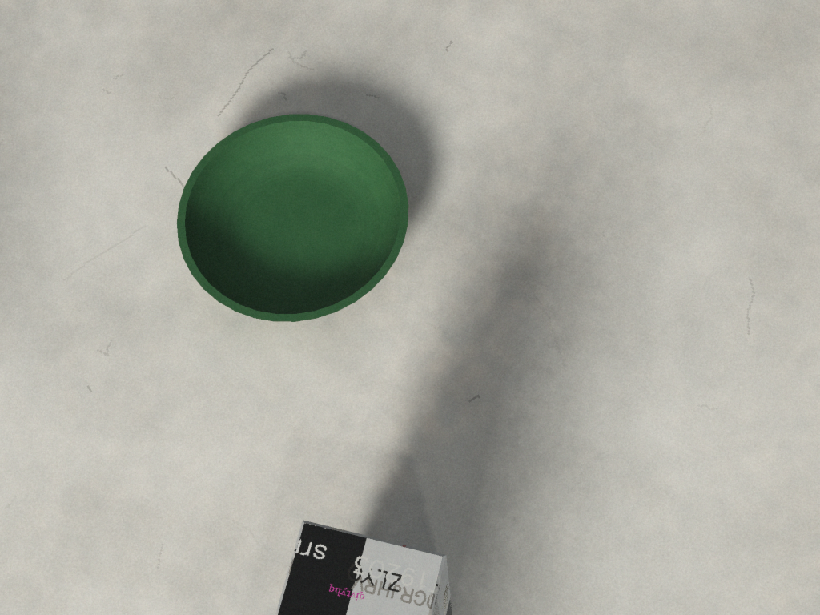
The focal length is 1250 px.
Is the bowl's width under 0.2 m?
yes
